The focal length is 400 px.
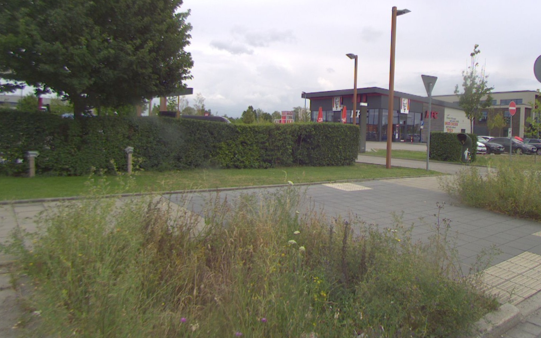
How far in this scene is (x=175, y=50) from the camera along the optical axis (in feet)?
30.9

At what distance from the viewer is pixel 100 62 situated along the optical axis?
889 cm

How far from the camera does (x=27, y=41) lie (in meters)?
7.51

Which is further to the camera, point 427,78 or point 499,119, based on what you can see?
point 499,119

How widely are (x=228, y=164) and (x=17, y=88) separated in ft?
17.8

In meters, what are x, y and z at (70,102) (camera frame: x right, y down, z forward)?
(-4.48, -1.46, 9.39)

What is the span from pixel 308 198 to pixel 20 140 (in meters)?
6.36

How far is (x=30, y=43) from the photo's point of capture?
7.60 metres

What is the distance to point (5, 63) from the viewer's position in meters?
7.67

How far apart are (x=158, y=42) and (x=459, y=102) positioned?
16.8 metres

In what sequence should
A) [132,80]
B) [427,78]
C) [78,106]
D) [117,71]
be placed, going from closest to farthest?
[117,71]
[132,80]
[78,106]
[427,78]

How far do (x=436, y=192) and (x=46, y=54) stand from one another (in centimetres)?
837

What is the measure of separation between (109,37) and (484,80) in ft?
59.9

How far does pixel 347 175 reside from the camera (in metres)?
11.0

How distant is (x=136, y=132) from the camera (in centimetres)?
1036

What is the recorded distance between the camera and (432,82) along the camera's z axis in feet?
43.1

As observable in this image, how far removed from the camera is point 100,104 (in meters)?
9.39

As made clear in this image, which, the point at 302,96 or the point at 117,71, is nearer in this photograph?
the point at 117,71

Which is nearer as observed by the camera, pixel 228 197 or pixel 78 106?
pixel 228 197

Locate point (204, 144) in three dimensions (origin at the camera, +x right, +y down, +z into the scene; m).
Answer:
(-1.88, -0.69, 11.69)

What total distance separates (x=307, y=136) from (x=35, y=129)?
782 centimetres

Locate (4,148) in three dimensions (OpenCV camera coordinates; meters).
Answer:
(-5.63, -0.46, 9.07)

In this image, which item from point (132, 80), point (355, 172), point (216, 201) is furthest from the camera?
point (355, 172)
